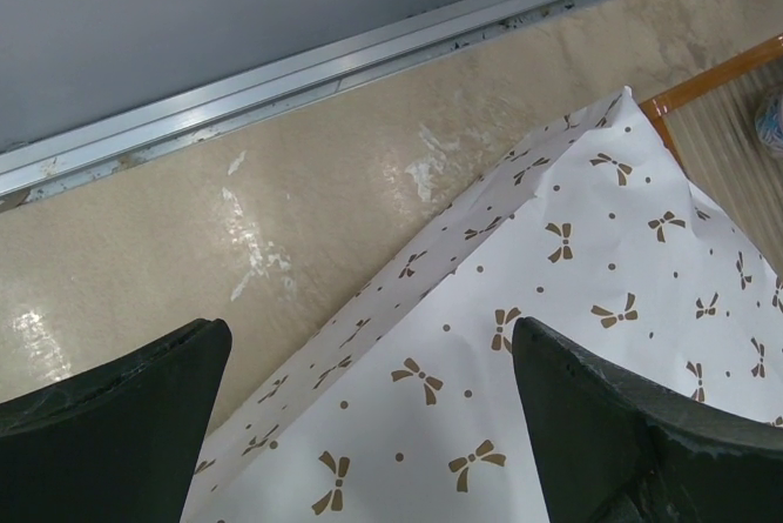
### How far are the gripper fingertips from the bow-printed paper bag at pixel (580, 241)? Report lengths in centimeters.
Around 9.6cm.

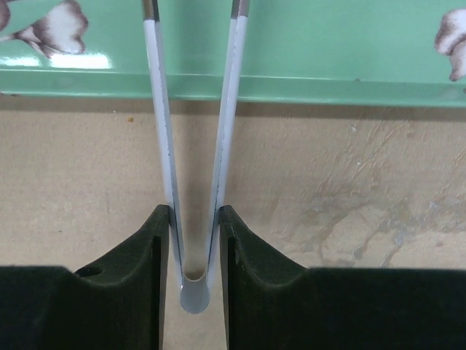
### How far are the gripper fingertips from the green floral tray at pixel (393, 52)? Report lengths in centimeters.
Around 12.7cm.

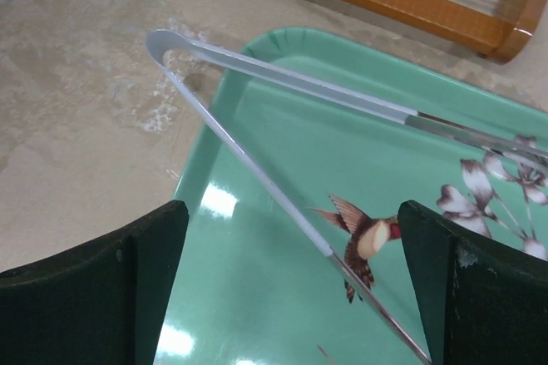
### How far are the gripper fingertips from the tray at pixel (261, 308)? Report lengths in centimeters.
Around 9.2cm.

